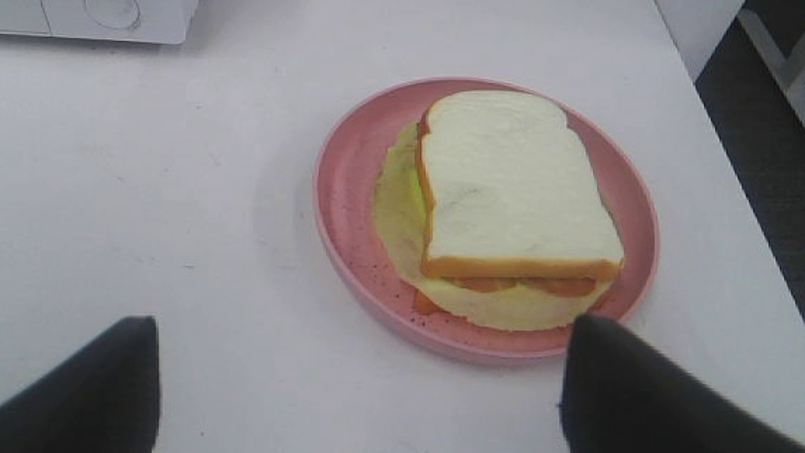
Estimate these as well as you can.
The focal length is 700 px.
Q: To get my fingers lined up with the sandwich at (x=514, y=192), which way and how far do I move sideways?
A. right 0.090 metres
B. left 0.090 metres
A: A. right 0.090 metres
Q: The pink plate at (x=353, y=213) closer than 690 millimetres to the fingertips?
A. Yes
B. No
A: A. Yes
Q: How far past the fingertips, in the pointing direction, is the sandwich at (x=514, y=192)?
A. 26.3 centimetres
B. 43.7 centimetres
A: A. 26.3 centimetres
